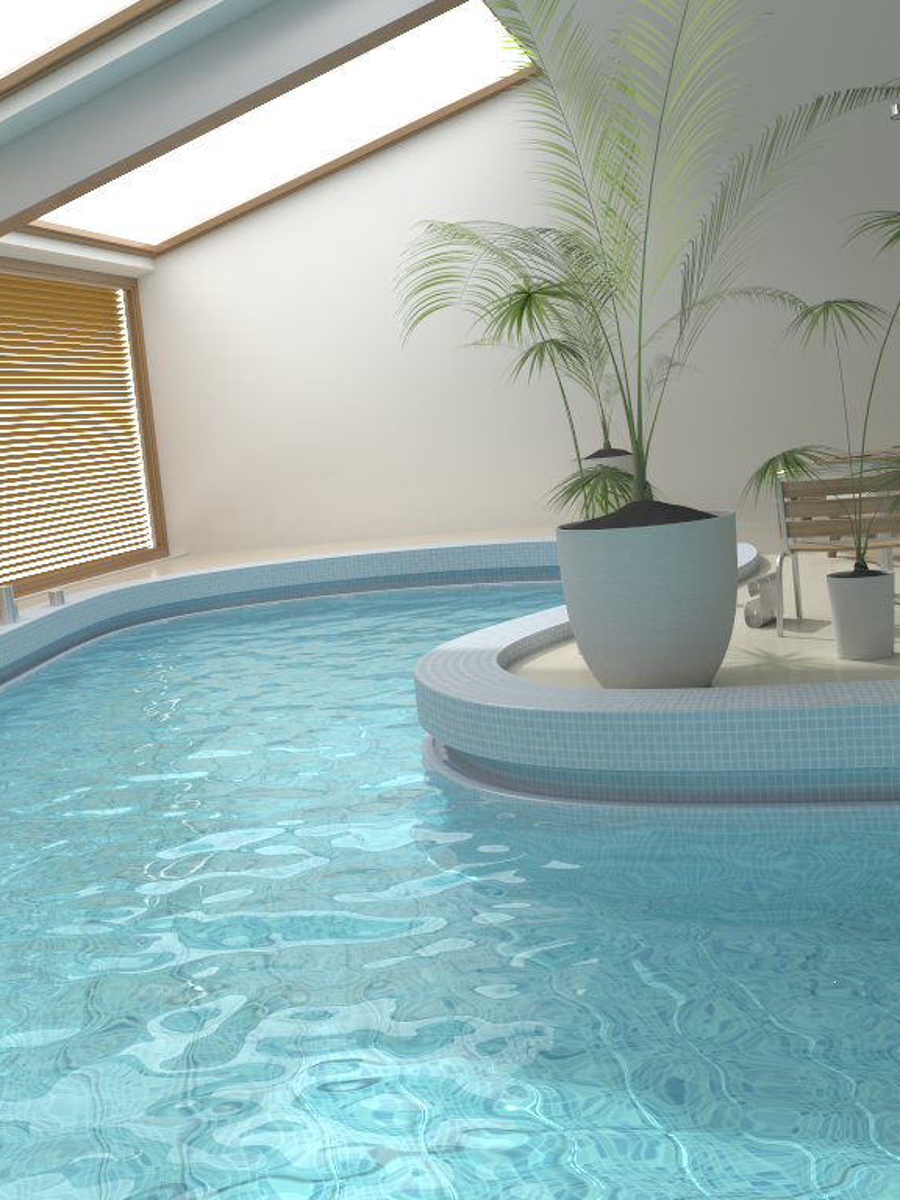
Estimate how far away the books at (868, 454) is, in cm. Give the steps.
Endpoints: (835, 456), (894, 453)
Physical size ≈ 28.2 cm
Size in pixels = √((894 − 835)² + (456 − 453)²) = 59 px
Focal length ≈ 1390 px
Distance = focal length × physical size ÷ size in pixels = 1390 × 28.2 ÷ 59 = 664.4 cm
